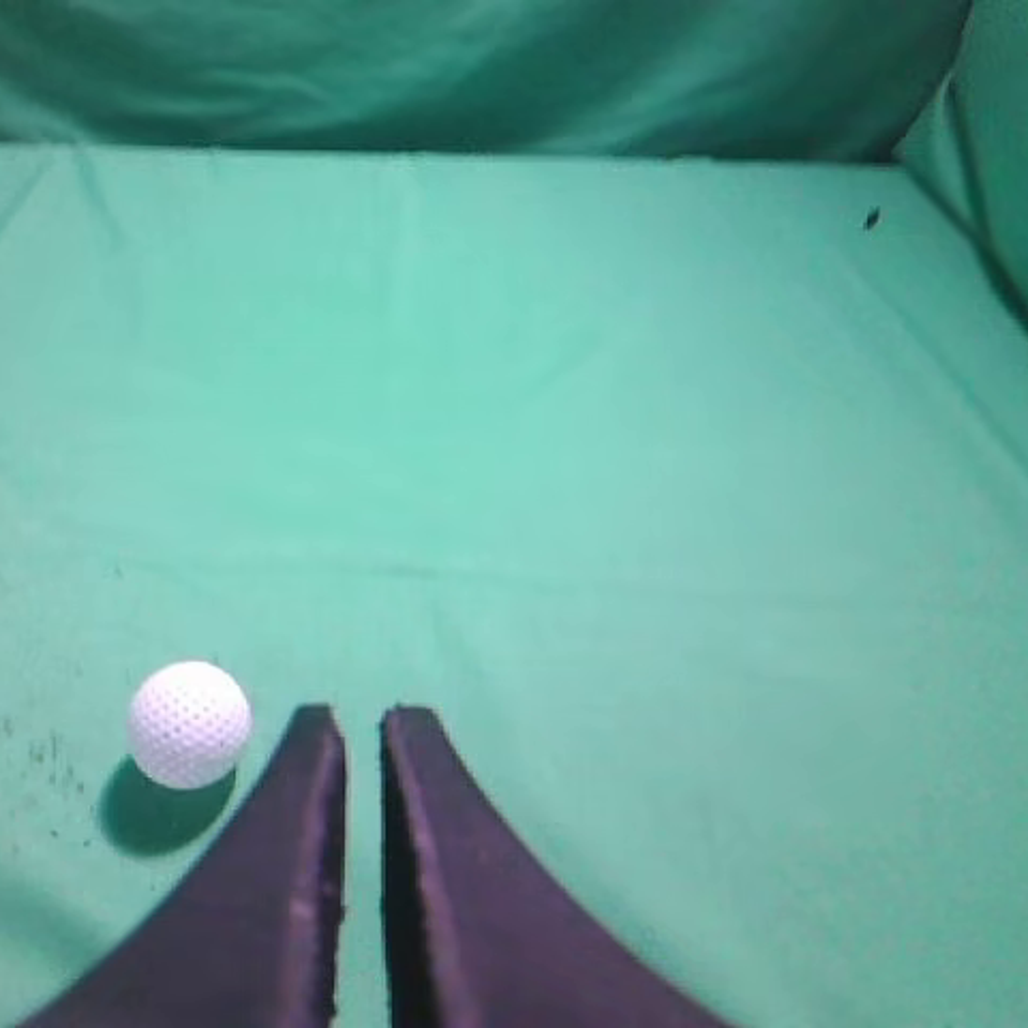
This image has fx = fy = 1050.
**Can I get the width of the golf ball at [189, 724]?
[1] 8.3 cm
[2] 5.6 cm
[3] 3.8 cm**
[3] 3.8 cm

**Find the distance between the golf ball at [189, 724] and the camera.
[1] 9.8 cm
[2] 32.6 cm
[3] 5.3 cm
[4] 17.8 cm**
[2] 32.6 cm

